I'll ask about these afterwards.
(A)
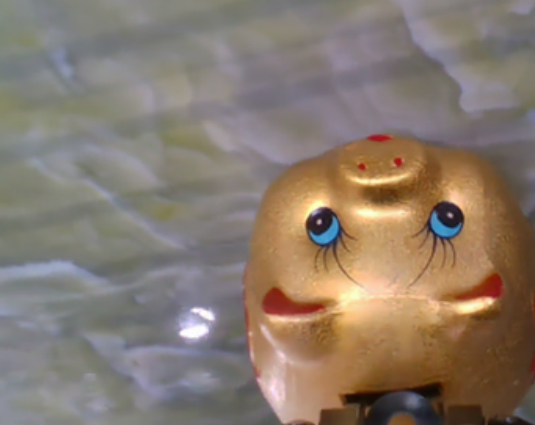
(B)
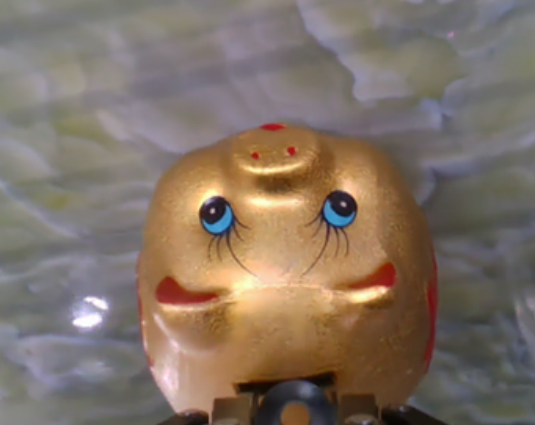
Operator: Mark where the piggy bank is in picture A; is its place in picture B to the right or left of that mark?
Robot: left
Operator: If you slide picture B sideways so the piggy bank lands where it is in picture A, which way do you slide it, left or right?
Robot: right
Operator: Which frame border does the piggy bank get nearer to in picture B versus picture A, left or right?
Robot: left
